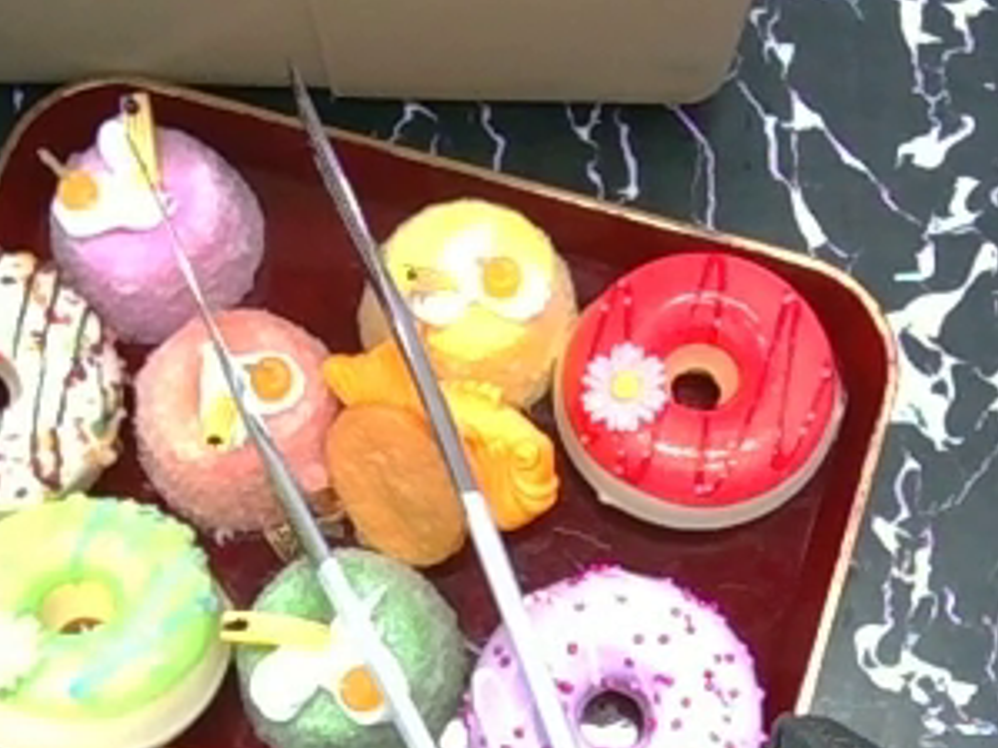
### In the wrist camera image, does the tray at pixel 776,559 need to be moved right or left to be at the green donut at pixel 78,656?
left

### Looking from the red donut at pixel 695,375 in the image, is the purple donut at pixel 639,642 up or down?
down

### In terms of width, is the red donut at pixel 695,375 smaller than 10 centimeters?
Yes.

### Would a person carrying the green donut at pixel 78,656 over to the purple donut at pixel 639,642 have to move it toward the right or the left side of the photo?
right

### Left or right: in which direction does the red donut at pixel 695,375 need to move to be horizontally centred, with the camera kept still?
left

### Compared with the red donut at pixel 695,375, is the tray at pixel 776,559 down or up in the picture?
down

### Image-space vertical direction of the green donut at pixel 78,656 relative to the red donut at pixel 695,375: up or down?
down

